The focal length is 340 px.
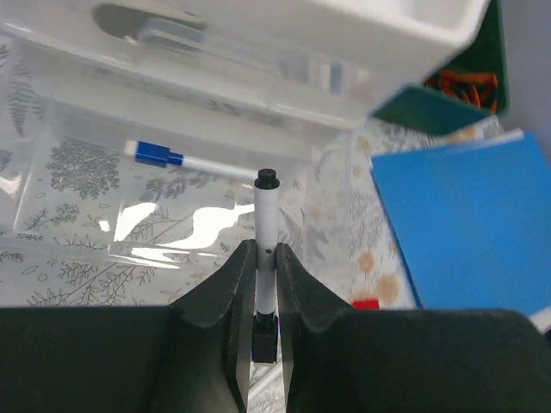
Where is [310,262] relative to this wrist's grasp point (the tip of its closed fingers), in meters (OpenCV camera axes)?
(0.045, 0.038, 0.208)

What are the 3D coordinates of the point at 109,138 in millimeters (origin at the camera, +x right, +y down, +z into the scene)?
(-151, -68, 319)

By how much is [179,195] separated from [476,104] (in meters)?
0.38

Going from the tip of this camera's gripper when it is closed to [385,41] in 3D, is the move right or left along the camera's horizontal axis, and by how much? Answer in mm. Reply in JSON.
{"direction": "right", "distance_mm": 56}

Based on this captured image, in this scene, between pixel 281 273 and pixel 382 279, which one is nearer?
pixel 281 273

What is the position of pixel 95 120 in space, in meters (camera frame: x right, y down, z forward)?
(-0.131, -0.068, 0.254)

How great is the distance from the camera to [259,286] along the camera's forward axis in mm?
153

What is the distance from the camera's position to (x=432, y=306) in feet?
1.26

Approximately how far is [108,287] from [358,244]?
0.26 m

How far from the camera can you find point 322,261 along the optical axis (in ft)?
1.19

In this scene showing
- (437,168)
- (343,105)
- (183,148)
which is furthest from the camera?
(437,168)

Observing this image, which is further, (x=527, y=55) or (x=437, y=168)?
(x=527, y=55)

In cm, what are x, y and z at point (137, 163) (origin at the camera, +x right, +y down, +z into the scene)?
(-12.5, -4.5, 32.1)

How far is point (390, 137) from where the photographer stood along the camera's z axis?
0.44m

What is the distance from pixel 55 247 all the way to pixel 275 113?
0.709 ft

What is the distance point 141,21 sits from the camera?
17.9 cm

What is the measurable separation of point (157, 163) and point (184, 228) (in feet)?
0.30

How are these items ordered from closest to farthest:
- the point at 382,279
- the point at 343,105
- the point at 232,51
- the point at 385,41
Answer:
1. the point at 385,41
2. the point at 232,51
3. the point at 343,105
4. the point at 382,279

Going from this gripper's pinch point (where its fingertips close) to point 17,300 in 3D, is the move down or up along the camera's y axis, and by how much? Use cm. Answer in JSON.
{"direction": "down", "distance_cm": 5.5}

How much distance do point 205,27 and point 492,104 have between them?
388 mm

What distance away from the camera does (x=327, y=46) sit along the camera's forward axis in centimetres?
16.5

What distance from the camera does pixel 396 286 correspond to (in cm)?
38.7

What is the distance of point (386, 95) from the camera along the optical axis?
20.7 cm

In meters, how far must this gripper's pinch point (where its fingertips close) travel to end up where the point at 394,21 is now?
0.12

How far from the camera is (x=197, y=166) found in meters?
0.25

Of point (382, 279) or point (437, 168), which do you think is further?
point (437, 168)

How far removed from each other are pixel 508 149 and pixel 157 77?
51.7cm
